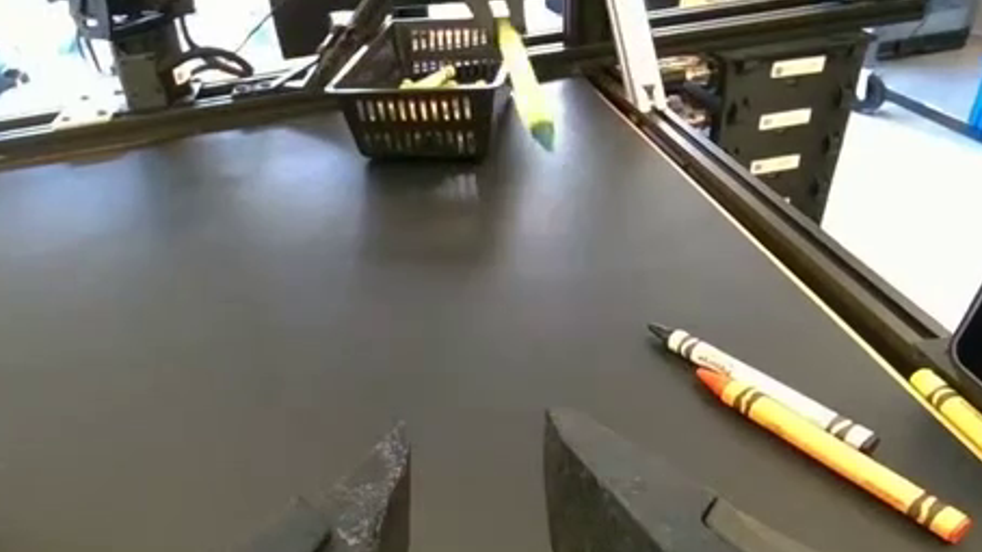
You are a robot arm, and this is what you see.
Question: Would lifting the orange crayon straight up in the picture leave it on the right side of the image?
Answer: Yes.

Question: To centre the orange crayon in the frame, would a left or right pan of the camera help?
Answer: Right.

